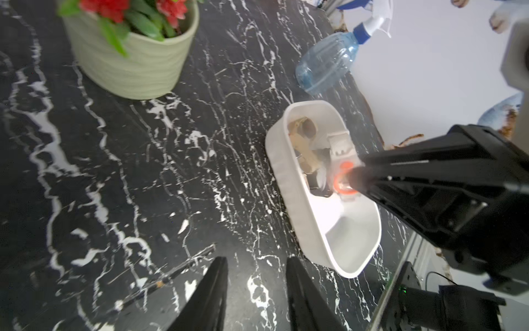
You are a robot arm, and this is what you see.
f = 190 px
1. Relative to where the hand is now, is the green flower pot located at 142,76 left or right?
Relative to the gripper, the green flower pot located at 142,76 is on the left.
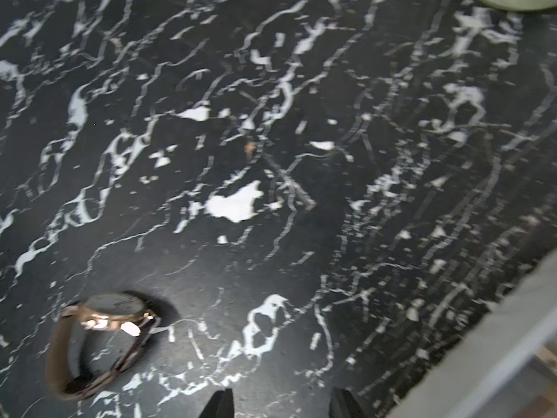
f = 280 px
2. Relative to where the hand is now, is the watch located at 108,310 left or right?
Relative to the gripper, the watch located at 108,310 is on the left.
